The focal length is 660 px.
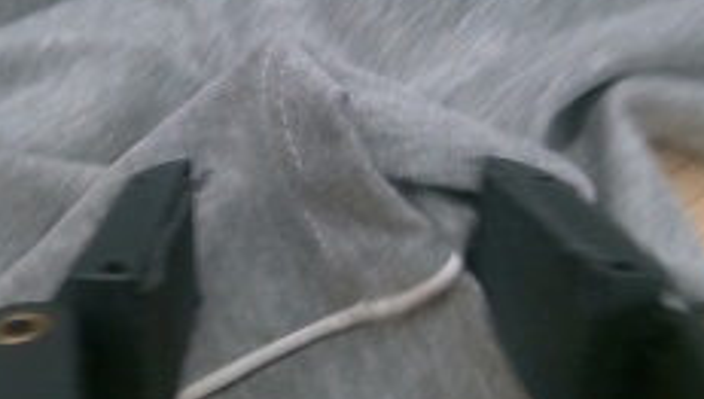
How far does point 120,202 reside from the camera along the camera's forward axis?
0.283ft

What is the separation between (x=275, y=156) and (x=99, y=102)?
0.117 feet

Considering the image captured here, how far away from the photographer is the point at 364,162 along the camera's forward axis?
3.99 inches

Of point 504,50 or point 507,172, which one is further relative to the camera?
point 504,50

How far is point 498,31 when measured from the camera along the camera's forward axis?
0.135 m

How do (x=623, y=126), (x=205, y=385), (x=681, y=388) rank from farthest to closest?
(x=623, y=126) > (x=205, y=385) > (x=681, y=388)

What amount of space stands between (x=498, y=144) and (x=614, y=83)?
0.105 ft

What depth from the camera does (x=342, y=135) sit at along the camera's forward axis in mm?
101

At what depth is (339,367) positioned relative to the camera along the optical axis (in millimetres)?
101

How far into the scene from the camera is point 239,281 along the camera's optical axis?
0.102 metres

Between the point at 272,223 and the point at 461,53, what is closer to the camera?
the point at 272,223

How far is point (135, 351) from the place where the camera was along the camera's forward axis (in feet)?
0.227

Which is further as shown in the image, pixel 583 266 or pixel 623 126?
pixel 623 126

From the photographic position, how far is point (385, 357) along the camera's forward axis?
0.333ft

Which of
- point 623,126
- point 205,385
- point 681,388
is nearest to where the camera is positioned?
point 681,388

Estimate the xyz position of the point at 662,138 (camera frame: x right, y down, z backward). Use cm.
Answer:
(5.8, -1.2, -13.1)

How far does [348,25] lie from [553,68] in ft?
0.133

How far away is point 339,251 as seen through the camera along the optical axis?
0.103 m

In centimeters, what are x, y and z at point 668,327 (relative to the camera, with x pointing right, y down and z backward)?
(3.2, 1.3, -7.1)

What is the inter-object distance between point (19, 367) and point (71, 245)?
4.4 cm

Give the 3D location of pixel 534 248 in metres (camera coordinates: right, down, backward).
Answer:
(0.022, 0.006, -0.086)

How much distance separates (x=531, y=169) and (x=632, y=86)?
0.037 metres
